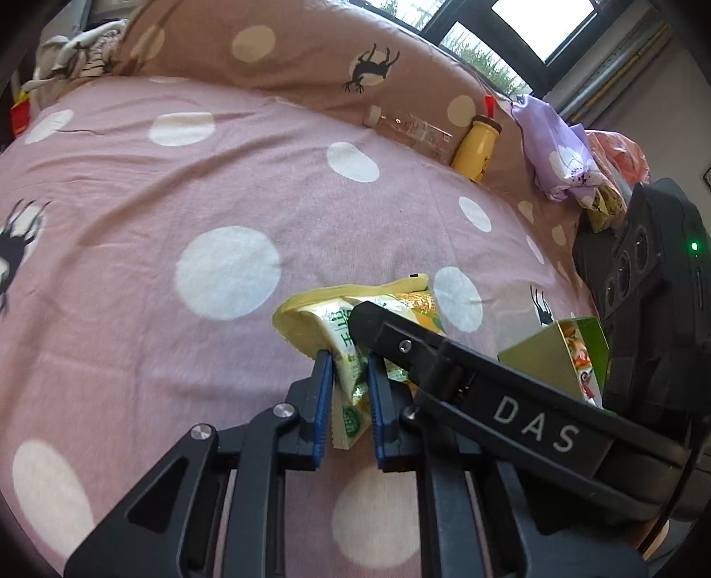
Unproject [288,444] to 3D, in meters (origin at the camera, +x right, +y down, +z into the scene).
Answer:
(-0.018, 0.041, 0.063)

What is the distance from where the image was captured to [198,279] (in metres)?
0.145

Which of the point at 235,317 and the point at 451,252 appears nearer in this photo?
the point at 235,317

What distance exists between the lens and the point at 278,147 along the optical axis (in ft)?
0.777

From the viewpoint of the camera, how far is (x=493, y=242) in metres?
0.353

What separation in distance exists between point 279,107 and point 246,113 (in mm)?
58

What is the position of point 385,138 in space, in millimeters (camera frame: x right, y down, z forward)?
(46, -239, 378)

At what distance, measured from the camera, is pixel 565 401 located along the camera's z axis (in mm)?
36

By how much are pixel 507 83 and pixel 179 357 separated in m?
1.586

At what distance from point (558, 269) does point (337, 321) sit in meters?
0.650

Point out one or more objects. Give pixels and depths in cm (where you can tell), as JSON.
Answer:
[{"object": "green snack box", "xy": [532, 355], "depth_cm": 19.6}, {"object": "yellow bottle", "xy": [475, 147], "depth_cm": 43.5}, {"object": "purple bag", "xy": [560, 151], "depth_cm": 44.9}, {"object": "clear bottle", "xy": [413, 128]}, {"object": "yellow corn snack packet", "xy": [311, 320], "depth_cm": 10.8}, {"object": "pink polka-dot bedspread", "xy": [133, 187], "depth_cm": 14.2}]

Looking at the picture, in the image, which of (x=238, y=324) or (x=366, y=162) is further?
(x=366, y=162)

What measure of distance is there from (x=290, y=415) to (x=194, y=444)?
0.095 feet

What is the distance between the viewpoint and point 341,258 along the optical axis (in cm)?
20.5

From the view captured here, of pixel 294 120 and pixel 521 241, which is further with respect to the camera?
pixel 521 241

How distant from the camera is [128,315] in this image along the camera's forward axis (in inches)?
4.40

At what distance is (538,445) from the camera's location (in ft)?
0.119

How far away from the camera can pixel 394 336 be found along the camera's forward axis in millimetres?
91
